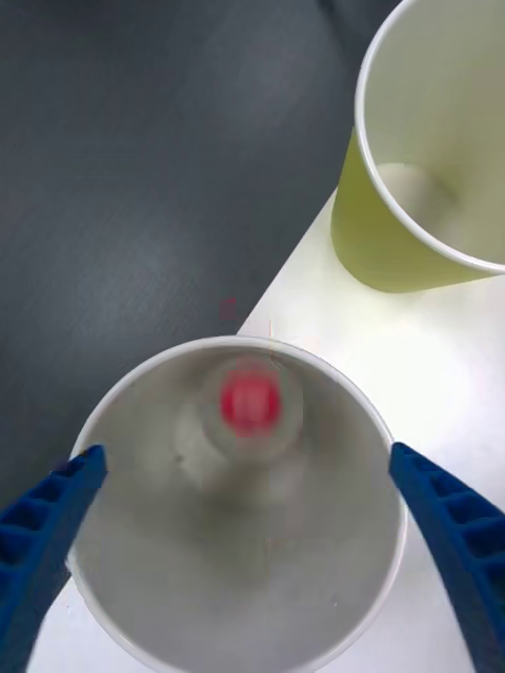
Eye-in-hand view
point column 211, row 501 observed depth (cm): 41.4
range to the green bin at column 388, row 253 (cm): 32.5
depth at the gray bin at column 136, row 548 (cm): 30.1
